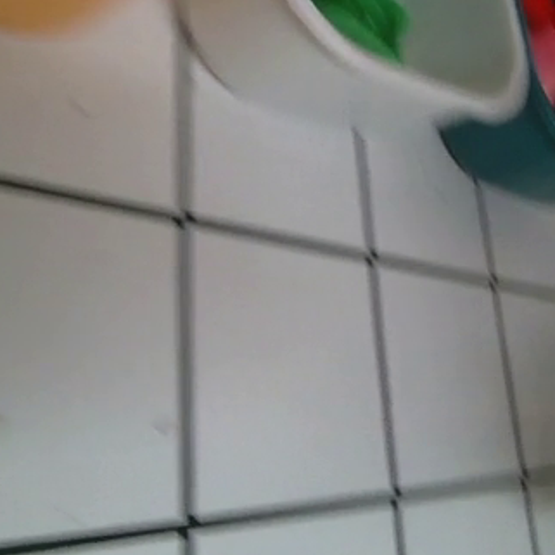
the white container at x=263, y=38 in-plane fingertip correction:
Left: 1.0 cm / up: 2.1 cm
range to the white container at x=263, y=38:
23.9 cm
